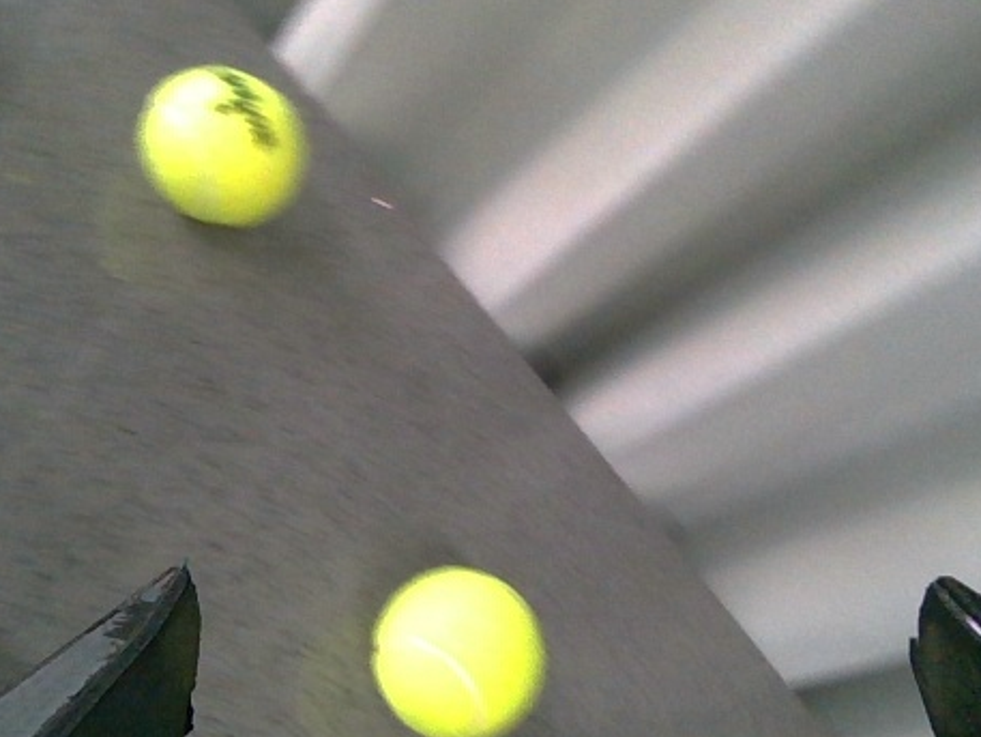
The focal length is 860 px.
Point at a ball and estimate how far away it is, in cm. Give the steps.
Position in the image: (220, 136)
Edges: (138, 145), (305, 145)
Size in the image = 305 − 138 = 167 px
True size ≈ 7.4 cm
Depth = focal length × true size ÷ size in the image = 860 × 7.4 ÷ 167 = 38.1 cm
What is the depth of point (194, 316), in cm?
38.5
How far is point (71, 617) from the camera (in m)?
0.296
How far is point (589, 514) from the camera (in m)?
0.501
